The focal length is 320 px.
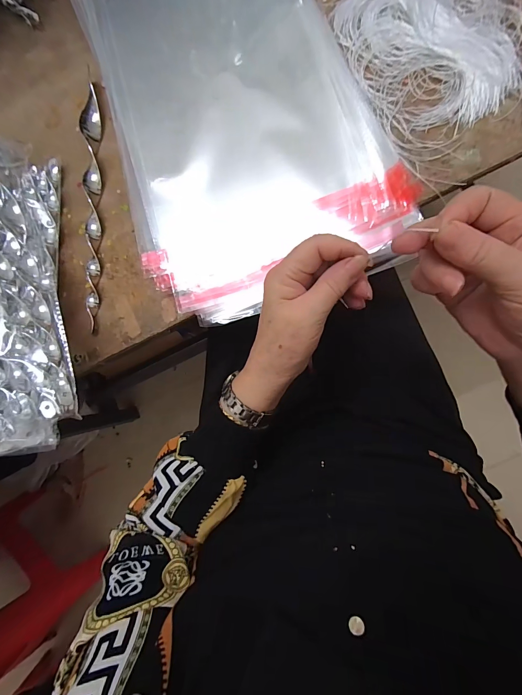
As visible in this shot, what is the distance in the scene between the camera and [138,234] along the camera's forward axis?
320 millimetres

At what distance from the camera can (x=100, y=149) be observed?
35.3 centimetres

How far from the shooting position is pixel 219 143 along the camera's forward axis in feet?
1.078

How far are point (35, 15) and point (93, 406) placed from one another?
0.804 m

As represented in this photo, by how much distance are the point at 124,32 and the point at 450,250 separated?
1.406 ft

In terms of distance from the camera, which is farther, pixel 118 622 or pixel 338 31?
pixel 338 31

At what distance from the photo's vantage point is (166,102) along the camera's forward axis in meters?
0.336

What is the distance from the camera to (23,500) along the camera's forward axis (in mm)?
919

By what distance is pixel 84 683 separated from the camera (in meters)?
0.188

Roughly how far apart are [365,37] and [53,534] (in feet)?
4.307

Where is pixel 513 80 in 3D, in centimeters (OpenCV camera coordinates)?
(23.8, -25.2, 29.8)

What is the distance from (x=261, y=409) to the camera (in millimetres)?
267

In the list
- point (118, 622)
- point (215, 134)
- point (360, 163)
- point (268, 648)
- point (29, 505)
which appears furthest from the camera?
point (29, 505)

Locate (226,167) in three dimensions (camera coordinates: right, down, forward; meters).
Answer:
(-0.036, -0.186, 0.326)

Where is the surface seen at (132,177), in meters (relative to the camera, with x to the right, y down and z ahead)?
(-0.132, -0.175, 0.327)

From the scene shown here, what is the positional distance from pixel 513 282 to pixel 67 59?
0.528 meters

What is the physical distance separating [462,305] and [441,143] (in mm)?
181

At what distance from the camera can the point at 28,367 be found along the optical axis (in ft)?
0.849

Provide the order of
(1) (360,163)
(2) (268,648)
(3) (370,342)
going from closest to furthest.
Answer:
(2) (268,648), (1) (360,163), (3) (370,342)

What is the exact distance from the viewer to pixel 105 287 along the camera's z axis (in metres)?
0.335

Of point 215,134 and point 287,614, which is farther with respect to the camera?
point 215,134

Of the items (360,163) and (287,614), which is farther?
(360,163)

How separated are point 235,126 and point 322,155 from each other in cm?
9.8
